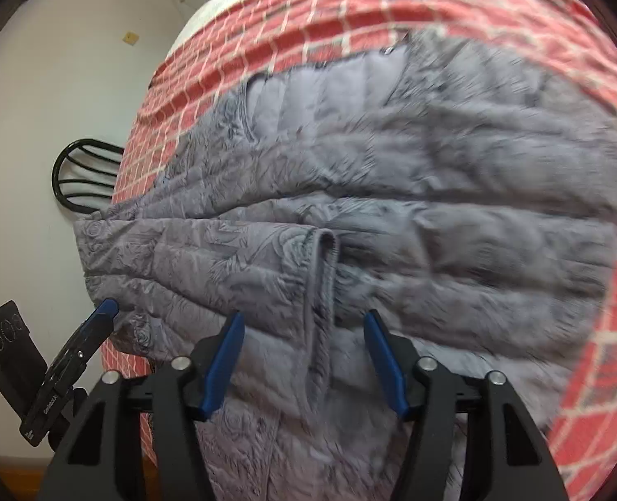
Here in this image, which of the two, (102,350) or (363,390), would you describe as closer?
(363,390)

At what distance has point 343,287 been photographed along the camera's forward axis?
130 mm

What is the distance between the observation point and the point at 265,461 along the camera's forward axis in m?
0.146

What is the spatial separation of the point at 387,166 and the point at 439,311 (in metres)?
0.079

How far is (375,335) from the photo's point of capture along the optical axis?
98 millimetres

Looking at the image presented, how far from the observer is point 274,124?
19.6cm

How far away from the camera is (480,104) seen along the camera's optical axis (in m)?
0.097

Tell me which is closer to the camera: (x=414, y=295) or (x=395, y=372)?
(x=395, y=372)

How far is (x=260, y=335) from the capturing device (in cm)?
14.1

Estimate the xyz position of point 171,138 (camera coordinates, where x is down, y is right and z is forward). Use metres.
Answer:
(-0.182, -0.218, 0.333)

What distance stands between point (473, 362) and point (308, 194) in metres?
0.126

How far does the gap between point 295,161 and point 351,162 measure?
0.035 m

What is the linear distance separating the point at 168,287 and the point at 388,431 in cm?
19.4

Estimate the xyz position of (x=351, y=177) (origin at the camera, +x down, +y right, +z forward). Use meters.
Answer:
(-0.039, 0.023, 0.129)

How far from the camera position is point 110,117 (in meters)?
0.806

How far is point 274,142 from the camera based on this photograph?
16.1cm

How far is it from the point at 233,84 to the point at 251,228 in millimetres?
238

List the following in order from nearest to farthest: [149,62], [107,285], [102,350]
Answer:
[107,285]
[102,350]
[149,62]

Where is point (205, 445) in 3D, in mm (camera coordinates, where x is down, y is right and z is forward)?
(200, -105, 185)

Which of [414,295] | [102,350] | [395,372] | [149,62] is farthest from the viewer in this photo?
[149,62]

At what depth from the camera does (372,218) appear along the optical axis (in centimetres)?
12.4

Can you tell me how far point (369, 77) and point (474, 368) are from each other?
0.202 m

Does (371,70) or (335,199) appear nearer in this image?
(335,199)
